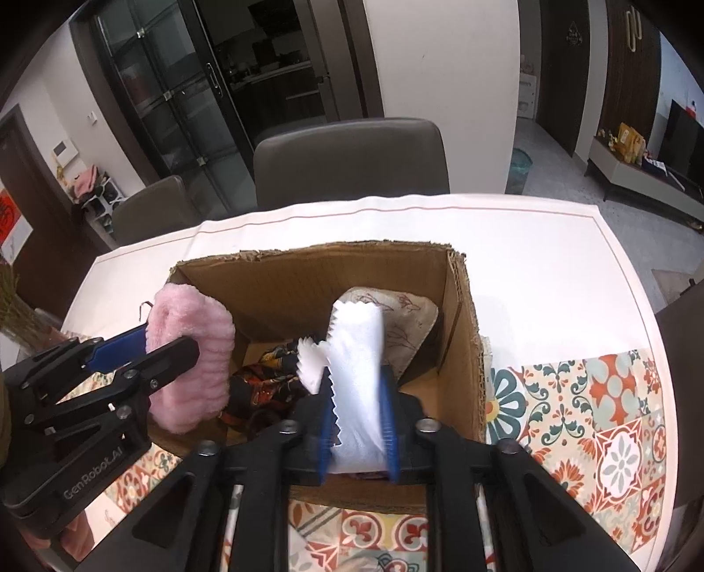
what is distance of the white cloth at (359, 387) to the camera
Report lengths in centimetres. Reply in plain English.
Depth: 11.5 cm.
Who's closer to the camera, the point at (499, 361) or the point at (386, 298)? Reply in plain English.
That's the point at (386, 298).
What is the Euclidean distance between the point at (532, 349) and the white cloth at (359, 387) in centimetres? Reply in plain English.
About 24.0 cm, straight-line.
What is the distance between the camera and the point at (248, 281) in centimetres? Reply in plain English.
Close to 21.1 cm.
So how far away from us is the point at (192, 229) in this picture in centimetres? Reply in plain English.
Estimated at 51.2 cm.
